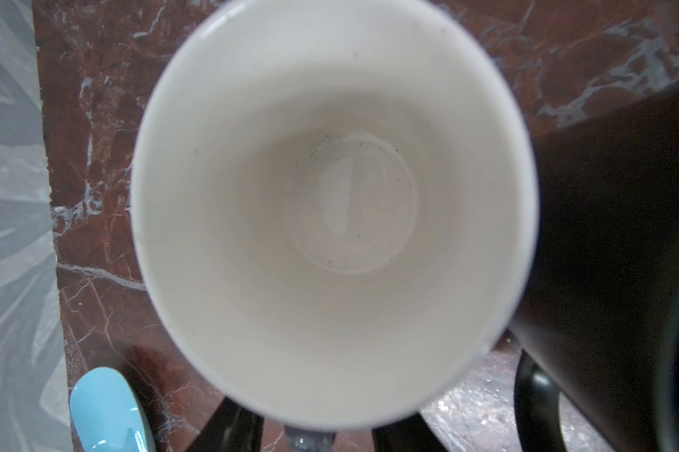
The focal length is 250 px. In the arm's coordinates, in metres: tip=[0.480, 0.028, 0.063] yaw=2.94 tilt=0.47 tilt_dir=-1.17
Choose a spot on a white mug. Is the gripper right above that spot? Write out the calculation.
White mug: at (334, 200)
Where the gripper would land: (339, 312)
Offset right in the image: about -0.002 m
Offset up in the image: about 0.060 m
Image right, in the arm's axes = (cos(yaw), sin(yaw)) = (cos(2.94), sin(2.94)) = (-0.980, 0.200)
Image up, in the arm's axes = (-sin(yaw), cos(yaw)) = (-0.200, -0.980)
Move = offset right * image right + offset up * image up = -0.002 * (-0.980, 0.200) + 0.060 * (-0.200, -0.980) = (-0.010, -0.059) m
New position = tip + move = (0.480, 0.028) + (-0.010, -0.059) = (0.470, -0.031) m
Distance to move = sqrt((-0.010)^2 + (-0.059)^2) = 0.060 m
Lined up (within 0.02 m)? 0.060 >= 0.02, so no
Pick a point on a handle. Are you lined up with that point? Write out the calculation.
Handle: at (535, 388)
Where the gripper would land: (339, 312)
Offset right in the image: about 0.084 m
Offset up in the image: about -0.012 m
Image right, in the arm's axes = (cos(yaw), sin(yaw)) = (cos(2.94), sin(2.94)) = (-0.980, 0.200)
Image up, in the arm's axes = (-sin(yaw), cos(yaw)) = (-0.200, -0.980)
Move = offset right * image right + offset up * image up = 0.084 * (-0.980, 0.200) + (-0.012) * (-0.200, -0.980) = (-0.080, 0.029) m
New position = tip + move = (0.480, 0.028) + (-0.080, 0.029) = (0.400, 0.057) m
Distance to move = sqrt((-0.080)^2 + 0.029^2) = 0.085 m
Lined up (within 0.02 m)? 0.085 >= 0.02, so no
